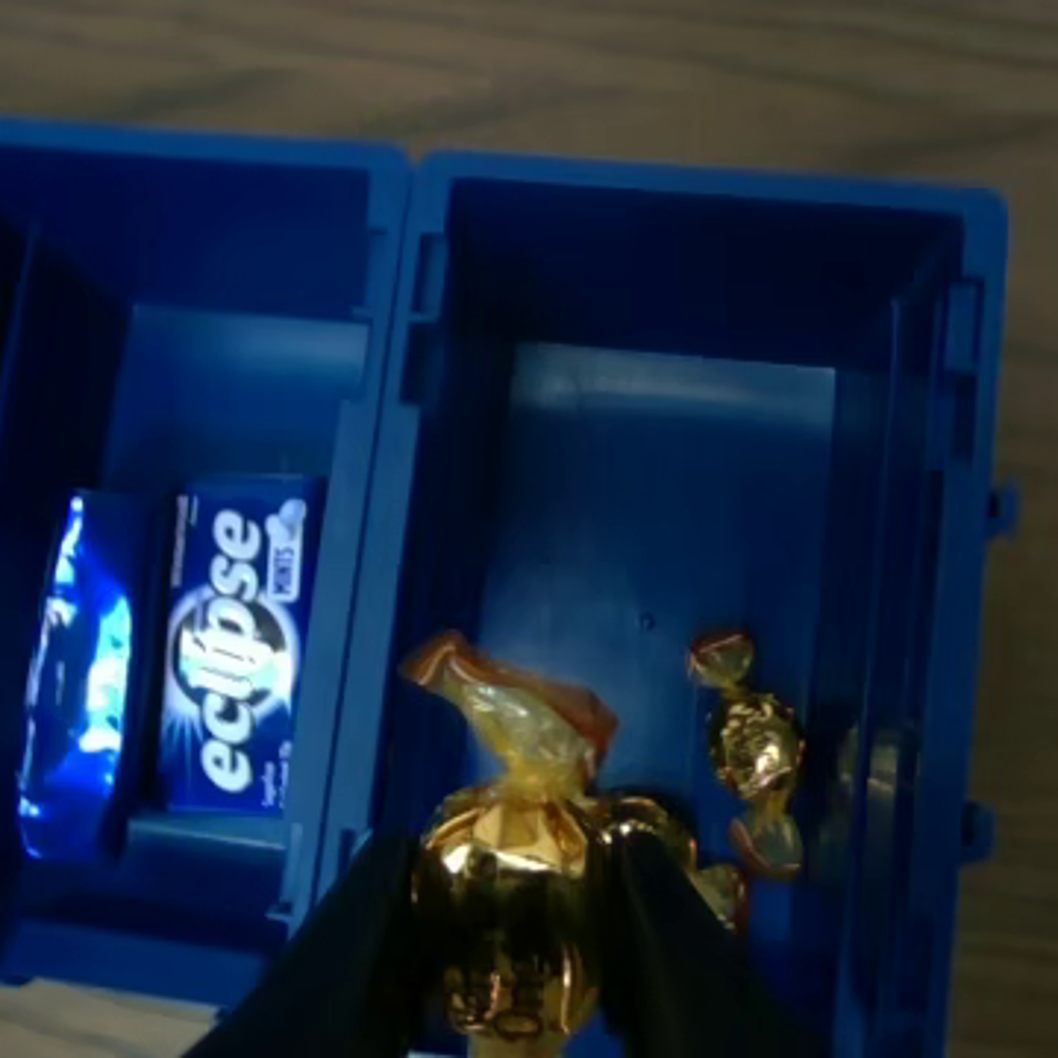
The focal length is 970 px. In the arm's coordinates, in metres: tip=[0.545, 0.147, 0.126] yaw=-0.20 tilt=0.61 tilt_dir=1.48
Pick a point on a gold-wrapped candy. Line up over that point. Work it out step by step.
Gold-wrapped candy: pixel (515, 833)
Spot straight below the gripper: (535, 833)
Offset right in the image ≈ 0.000 m
Offset up in the image ≈ 0.002 m
Image right, in the arm's axes = (cos(yaw), sin(yaw)) = (cos(-0.20), sin(-0.20)) = (0.980, -0.199)
Image up, in the arm's axes = (-sin(yaw), cos(yaw)) = (0.199, 0.980)
Move = offset right · image right + offset up · image up = 0.000 · (0.980, -0.199) + 0.002 · (0.199, 0.980) = (0.000, 0.002) m
New position = tip + move = (0.545, 0.147) + (0.000, 0.002) = (0.545, 0.149) m
Length of the move = √(0.000² + 0.002²) = 0.002 m
Lined up already (within 0.02 m)? 0.002 < 0.02, so yes
